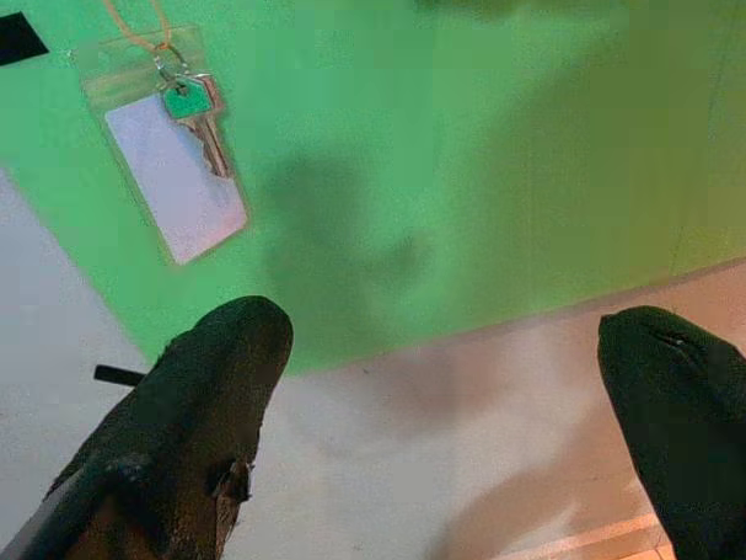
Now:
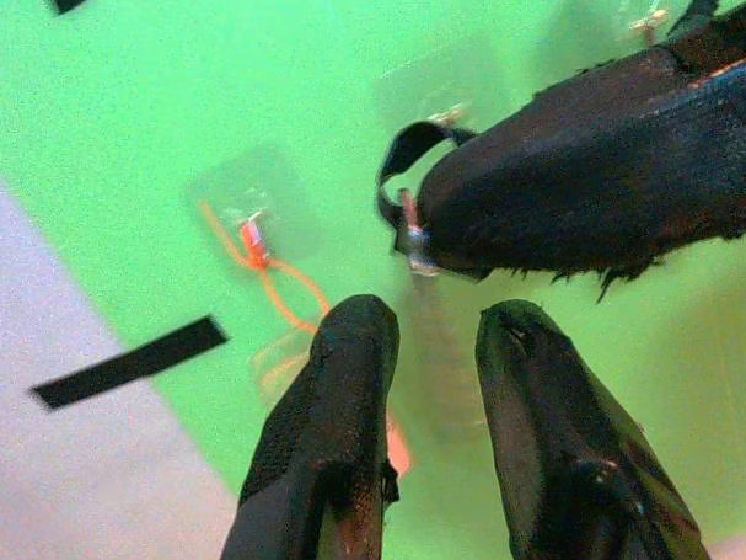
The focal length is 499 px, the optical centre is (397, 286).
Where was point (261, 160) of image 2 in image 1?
out of view
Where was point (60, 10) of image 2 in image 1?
out of view
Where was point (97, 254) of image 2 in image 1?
out of view
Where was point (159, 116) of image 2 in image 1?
out of view
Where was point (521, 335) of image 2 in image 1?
on the gripper
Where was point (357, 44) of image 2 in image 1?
out of view
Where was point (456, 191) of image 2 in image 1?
moved
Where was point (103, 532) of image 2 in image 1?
out of view
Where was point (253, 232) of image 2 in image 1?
out of view
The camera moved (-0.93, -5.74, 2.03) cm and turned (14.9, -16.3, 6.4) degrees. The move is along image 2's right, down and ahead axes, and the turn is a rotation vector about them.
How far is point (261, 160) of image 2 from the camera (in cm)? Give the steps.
In image 1: out of view, so can't triangulate
Depth: about 22.3 cm
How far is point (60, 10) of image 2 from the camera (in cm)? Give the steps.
In image 1: out of view, so can't triangulate
Depth: about 19.8 cm
